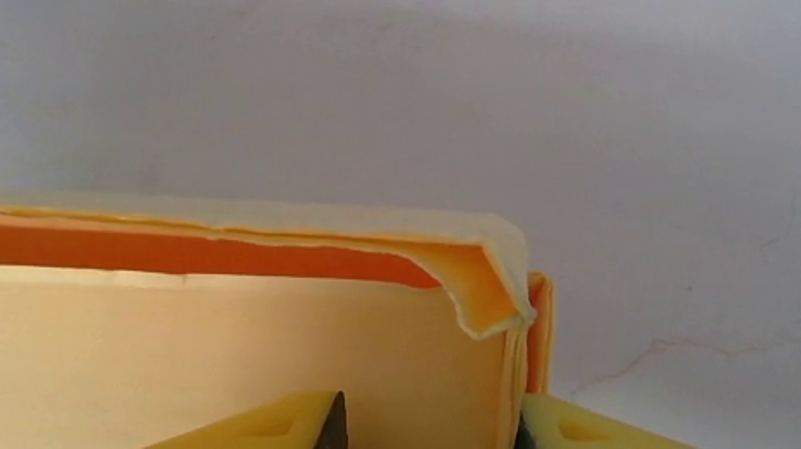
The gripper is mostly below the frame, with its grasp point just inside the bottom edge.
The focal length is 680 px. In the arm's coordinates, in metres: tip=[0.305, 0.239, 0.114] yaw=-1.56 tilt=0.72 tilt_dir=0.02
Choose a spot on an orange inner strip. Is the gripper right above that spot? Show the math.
Orange inner strip: at (129, 244)
Going straight down, the gripper lands at: (426, 429)
Error right in the picture ≈ -0.045 m
Error up in the picture ≈ 0.025 m
Picture right, in the arm's axes = (cos(yaw), sin(yaw)) = (cos(-1.56), sin(-1.56)) = (0.011, -1.000)
Picture up, in the arm's axes = (-sin(yaw), cos(yaw)) = (1.000, 0.011)
Move = error right · picture right + error up · picture up = -0.045 · (0.011, -1.000) + 0.025 · (1.000, 0.011) = (0.025, 0.045) m
New position = tip + move = (0.305, 0.239) + (0.025, 0.045) = (0.330, 0.284) m
Length of the move = √(0.025² + 0.045²) = 0.051 m
Lined up (within 0.02 m)? 0.051 ≥ 0.02, so no
